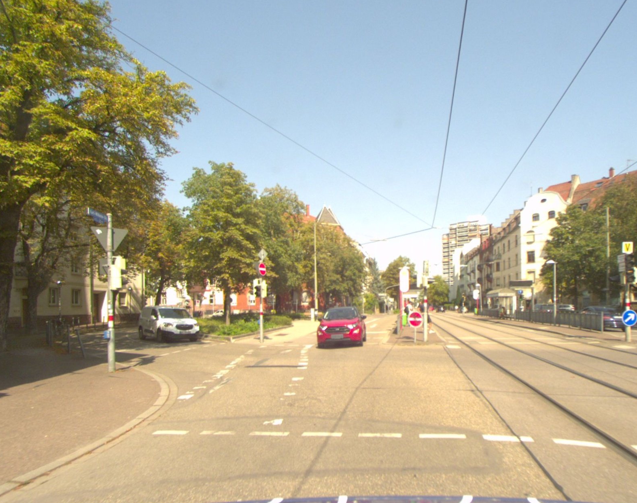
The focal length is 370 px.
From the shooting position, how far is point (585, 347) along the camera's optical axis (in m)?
12.7

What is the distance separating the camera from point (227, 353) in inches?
553

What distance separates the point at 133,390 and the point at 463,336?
51.5 ft

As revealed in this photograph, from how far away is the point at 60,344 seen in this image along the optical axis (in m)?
18.4

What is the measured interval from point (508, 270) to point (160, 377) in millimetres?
73924

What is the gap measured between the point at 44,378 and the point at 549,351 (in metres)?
15.0

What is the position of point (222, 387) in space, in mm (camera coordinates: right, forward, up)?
(-2170, 8146, -3077)

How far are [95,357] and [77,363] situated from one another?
7.34ft

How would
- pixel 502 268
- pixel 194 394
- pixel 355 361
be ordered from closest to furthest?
pixel 194 394, pixel 355 361, pixel 502 268

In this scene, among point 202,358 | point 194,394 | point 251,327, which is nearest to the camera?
point 194,394

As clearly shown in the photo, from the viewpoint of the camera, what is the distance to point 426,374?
26.9 feet

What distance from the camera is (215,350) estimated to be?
15218mm

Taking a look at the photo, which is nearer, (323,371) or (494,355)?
(323,371)

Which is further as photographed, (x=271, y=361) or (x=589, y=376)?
(x=271, y=361)

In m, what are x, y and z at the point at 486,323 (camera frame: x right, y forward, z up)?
(13.97, 29.14, -5.97)

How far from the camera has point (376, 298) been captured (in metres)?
74.5

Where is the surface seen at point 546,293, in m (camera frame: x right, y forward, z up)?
(36.40, 56.06, -6.57)

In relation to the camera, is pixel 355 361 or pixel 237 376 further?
pixel 355 361

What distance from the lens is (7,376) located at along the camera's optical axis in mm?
9420

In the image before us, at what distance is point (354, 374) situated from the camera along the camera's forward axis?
8786 millimetres

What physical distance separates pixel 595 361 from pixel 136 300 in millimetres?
45736

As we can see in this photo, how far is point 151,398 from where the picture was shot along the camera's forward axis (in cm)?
744

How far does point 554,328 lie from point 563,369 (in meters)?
13.6
